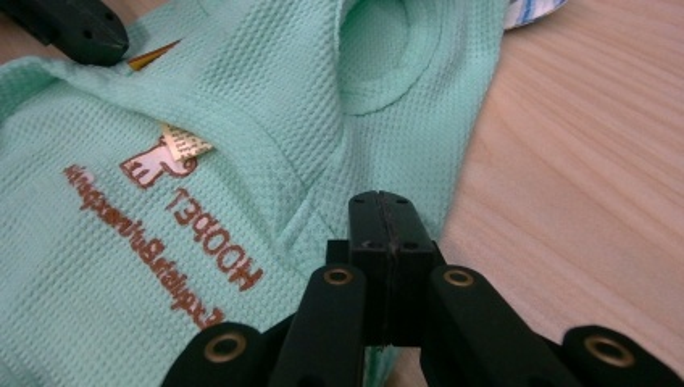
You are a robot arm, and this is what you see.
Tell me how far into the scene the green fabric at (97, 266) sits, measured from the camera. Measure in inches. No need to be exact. 5
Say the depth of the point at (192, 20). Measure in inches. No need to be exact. 6
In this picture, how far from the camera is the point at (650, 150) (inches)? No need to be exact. 5
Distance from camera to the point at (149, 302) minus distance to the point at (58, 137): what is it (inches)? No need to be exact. -1
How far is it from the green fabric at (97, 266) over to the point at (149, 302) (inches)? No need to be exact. 1
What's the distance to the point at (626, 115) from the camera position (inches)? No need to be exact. 5
